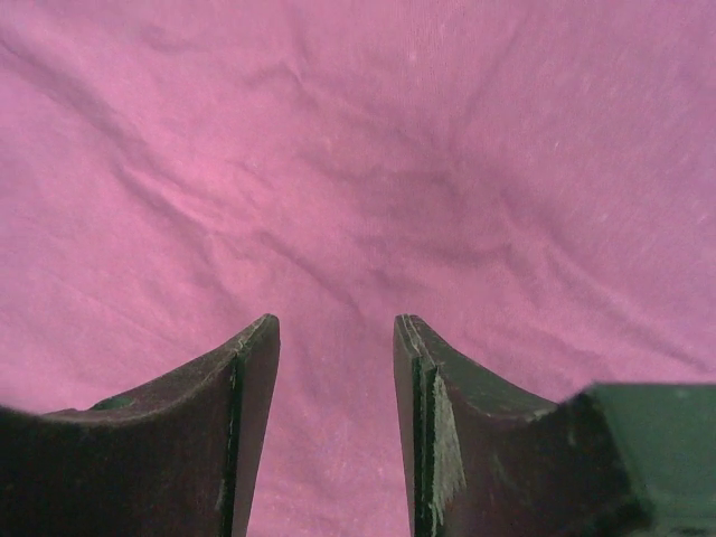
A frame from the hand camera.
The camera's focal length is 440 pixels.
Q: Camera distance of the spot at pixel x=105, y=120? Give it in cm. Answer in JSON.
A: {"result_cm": 22.7}
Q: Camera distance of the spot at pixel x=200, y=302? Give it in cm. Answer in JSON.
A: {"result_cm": 24.4}
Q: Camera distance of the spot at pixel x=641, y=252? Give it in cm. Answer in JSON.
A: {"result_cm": 19.8}
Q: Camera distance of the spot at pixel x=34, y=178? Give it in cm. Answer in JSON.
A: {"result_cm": 24.5}
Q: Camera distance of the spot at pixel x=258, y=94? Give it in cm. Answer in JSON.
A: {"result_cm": 21.1}
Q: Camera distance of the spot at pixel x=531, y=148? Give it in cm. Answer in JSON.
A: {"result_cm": 19.6}
